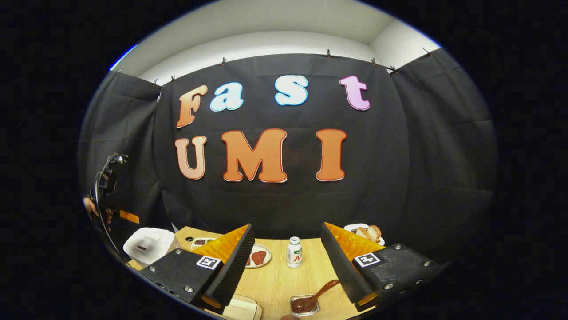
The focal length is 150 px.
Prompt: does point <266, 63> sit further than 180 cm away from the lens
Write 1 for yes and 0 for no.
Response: 0

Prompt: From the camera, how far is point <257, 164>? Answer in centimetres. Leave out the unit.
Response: 75.7

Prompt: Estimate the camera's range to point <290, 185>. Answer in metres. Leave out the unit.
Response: 0.760

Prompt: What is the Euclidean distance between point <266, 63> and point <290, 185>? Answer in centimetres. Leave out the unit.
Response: 91.0

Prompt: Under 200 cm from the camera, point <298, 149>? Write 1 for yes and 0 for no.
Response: 1

